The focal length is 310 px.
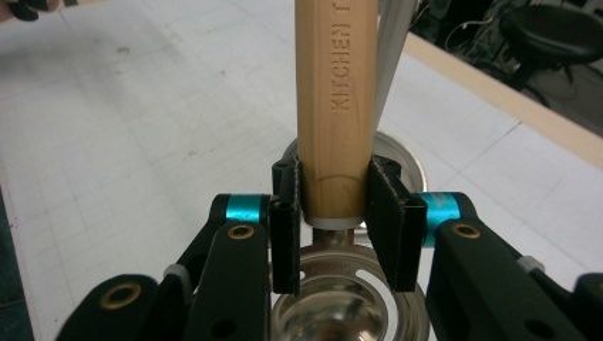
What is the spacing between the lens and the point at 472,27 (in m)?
1.538

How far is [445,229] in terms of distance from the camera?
68 mm

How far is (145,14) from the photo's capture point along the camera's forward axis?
19.86 inches

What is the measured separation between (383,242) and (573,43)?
3.980 feet

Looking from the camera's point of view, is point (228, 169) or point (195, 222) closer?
point (195, 222)

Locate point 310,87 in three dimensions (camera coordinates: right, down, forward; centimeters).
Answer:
(0.3, -2.4, 9.1)

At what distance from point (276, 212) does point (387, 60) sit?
0.575 ft

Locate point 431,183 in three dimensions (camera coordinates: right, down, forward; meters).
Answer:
(0.131, 0.014, 0.311)

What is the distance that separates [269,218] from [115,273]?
0.228 meters

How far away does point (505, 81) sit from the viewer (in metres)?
1.451

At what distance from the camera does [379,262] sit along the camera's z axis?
8.8cm

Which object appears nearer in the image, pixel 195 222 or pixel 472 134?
pixel 195 222

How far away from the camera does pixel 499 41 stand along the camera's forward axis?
4.930 feet

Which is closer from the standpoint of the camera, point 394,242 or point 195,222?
point 394,242

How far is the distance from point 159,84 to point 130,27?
164 mm

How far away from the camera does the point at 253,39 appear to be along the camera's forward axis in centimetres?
47.0

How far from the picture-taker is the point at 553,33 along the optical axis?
37.43 inches

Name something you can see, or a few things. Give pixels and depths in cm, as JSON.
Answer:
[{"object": "utensil handle", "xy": [334, 107], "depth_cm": 9.1}]
